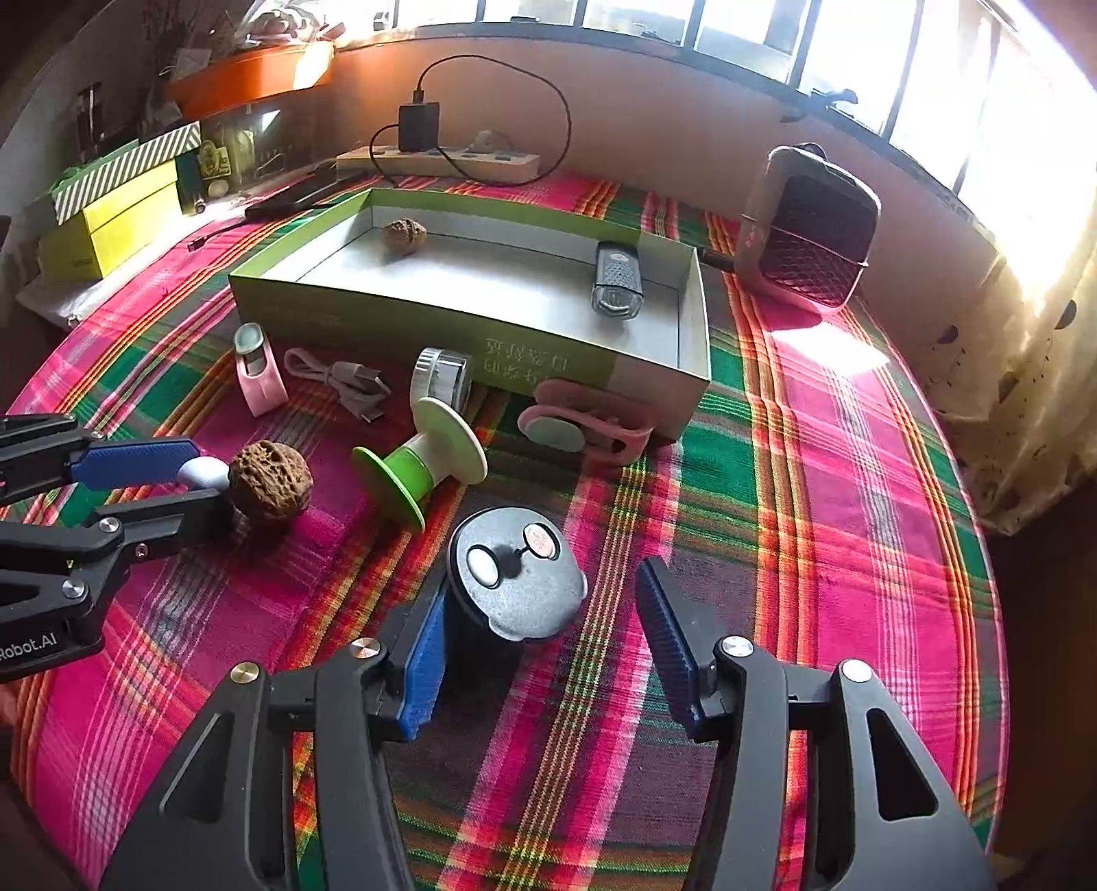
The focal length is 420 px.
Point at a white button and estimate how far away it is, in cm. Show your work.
Position in the image: (481, 561)
Opposite edges: (476, 546), (490, 587)
Size in pixels = √((490 - 476)² + (587 - 546)²) = 43 px
True size ≈ 1.1 cm
Distance = focal length × true size / size in pixels = 420 × 1.1 / 43 = 10.7 cm
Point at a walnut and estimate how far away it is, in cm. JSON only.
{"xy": [268, 474], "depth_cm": 11.2}
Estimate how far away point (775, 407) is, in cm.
20.0
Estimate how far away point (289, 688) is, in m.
0.064
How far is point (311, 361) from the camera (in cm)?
16.1
